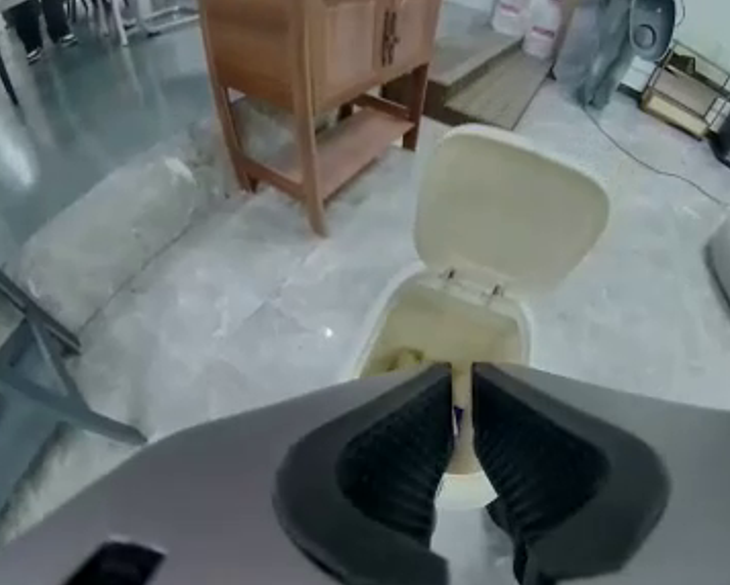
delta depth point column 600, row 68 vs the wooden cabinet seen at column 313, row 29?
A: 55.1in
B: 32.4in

B

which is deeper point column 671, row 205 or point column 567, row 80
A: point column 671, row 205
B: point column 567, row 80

B

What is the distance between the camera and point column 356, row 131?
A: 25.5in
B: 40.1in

B

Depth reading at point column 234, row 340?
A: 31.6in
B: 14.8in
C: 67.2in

A

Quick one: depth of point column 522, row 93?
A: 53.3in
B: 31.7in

A

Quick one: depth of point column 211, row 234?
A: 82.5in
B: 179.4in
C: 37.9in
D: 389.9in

C

